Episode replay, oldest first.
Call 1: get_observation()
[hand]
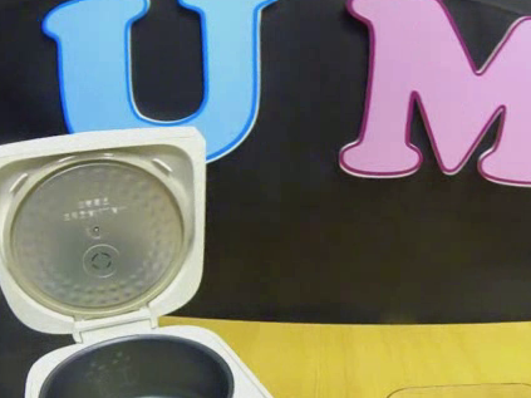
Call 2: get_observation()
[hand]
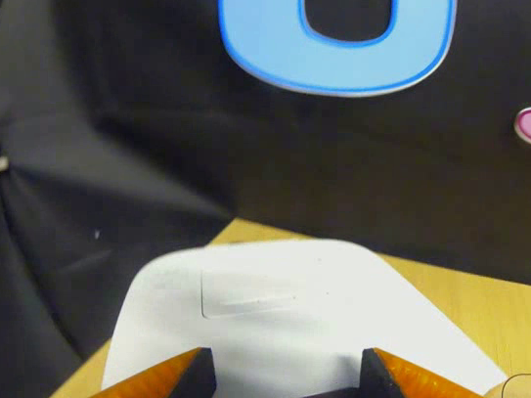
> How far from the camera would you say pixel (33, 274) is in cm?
Approximately 55.1 cm.
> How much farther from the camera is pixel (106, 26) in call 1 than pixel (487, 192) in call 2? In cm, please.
10.0 cm.
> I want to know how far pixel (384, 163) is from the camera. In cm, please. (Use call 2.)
Approximately 43.1 cm.
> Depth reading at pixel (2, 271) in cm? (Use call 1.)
Approximately 35.2 cm.
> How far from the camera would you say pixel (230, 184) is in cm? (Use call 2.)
Approximately 57.9 cm.
